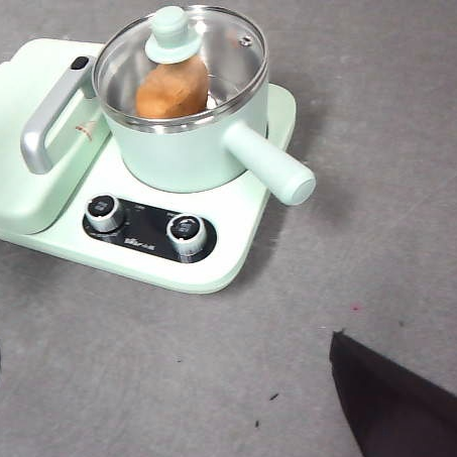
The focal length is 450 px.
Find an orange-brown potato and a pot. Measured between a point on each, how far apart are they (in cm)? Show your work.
Orange-brown potato: at (173, 89), depth ≈ 39.8 cm
Pot: at (187, 151), depth ≈ 38.8 cm
Offset in the image plane ≈ 5.8 cm
Depth offset = 39.8 - 38.8 = 1.0 cm
Distance = √(offset in the image plane² + depth offset²) = √(5.8² + 1.0²) = 5.9 cm
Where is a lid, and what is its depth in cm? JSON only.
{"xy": [181, 50], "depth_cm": 37.1}
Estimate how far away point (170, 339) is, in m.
0.42
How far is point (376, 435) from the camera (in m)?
0.10
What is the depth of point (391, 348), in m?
0.38
